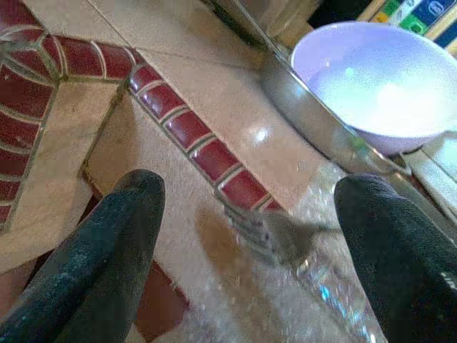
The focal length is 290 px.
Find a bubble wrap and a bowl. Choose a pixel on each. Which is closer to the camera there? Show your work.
Bubble wrap: at (255, 301), depth ≈ 13.4 cm
Bowl: at (384, 78), depth ≈ 28.5 cm
Comparison: 13.4 < 28.5
Closer to the camera: bubble wrap
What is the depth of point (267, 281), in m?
0.13
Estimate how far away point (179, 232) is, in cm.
14.9
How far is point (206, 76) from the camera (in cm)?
19.8
